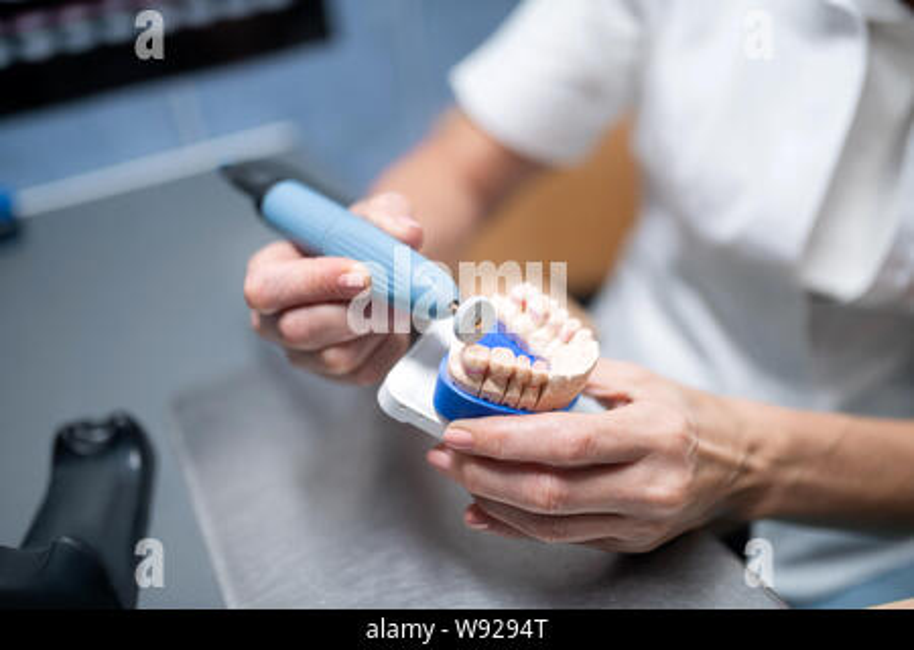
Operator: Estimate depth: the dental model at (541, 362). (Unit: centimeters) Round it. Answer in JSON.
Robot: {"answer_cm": 46}
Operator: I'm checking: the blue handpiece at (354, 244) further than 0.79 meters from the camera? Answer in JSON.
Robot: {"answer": false}
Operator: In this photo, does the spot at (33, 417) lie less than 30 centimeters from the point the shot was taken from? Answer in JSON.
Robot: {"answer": false}
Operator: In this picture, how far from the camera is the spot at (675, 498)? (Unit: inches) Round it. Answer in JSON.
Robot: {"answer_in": 19}
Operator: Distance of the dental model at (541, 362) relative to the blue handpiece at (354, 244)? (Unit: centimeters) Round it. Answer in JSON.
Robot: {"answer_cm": 11}
